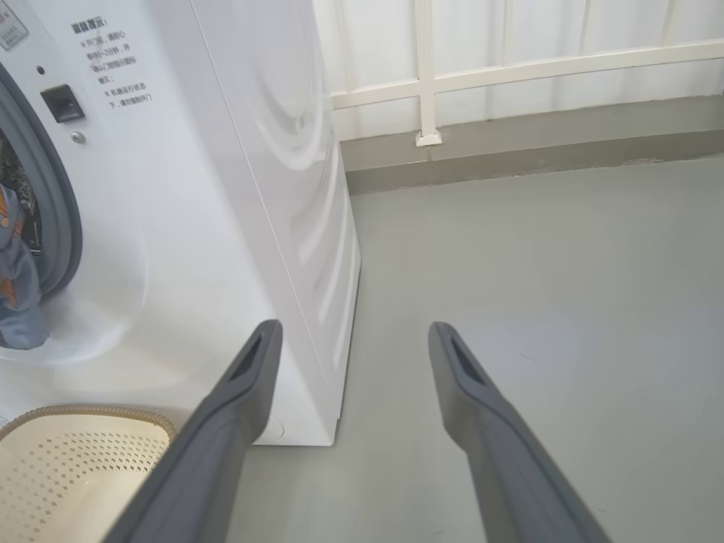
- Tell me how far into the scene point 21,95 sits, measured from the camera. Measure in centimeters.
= 22.9
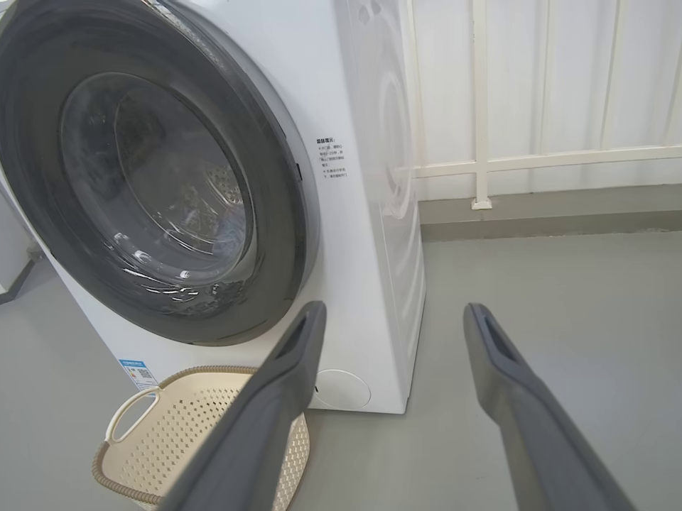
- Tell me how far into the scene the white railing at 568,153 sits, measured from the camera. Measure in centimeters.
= 106.0
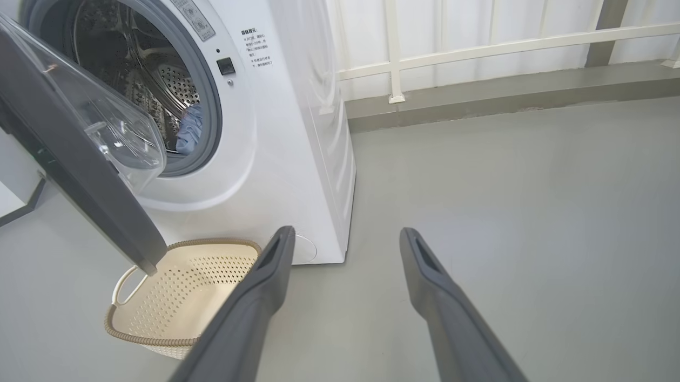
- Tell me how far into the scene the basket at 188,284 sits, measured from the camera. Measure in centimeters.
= 63.4
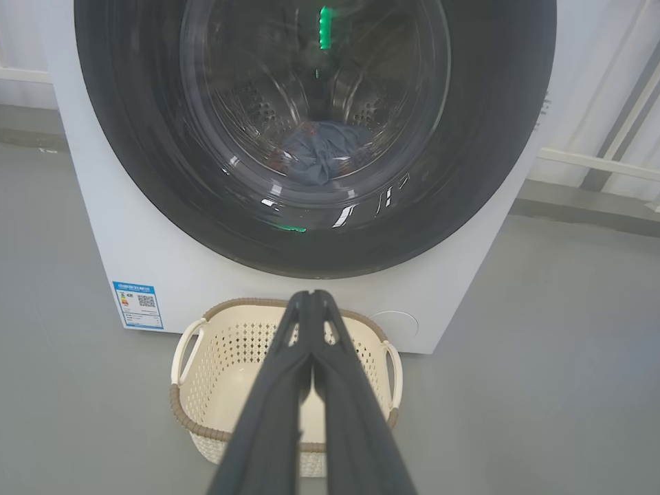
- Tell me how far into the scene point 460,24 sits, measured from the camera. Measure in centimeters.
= 32.7
